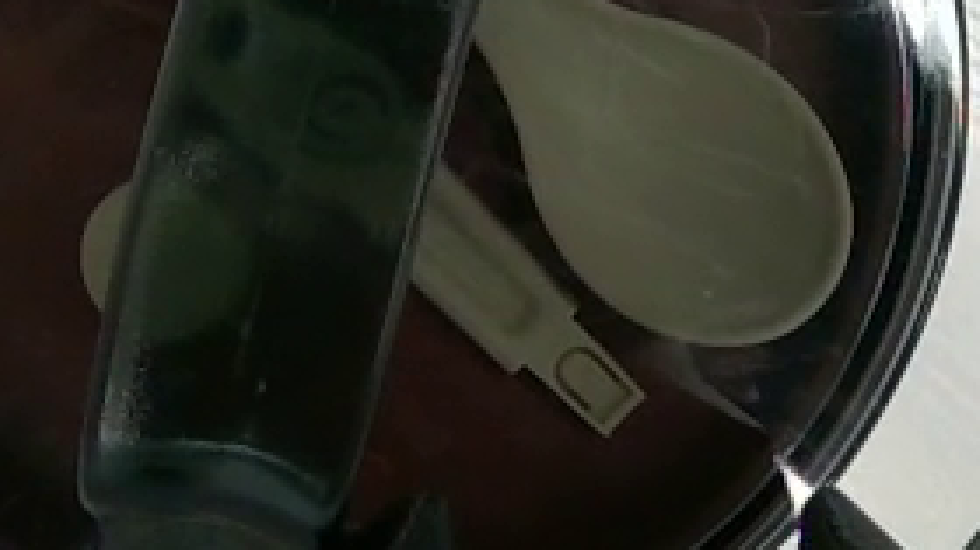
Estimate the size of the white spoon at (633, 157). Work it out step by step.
Real size ≈ 4.5 cm
Endpoints: (505, 93), (843, 262)
Size in pixels = sqrt((843 - 505)^2 + (262 - 93)^2) = 378 px
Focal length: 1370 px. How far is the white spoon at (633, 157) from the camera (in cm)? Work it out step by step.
Depth = focal length * real size / size in pixels = 1370 * 4.5 / 378 = 16.3 cm
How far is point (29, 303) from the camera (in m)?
0.160
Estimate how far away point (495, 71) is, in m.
0.164
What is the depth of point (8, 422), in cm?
15.8
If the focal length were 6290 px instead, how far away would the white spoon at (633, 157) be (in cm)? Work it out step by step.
Depth = focal length * real size / size in pixels = 6290 * 4.5 / 378 = 74.9 cm
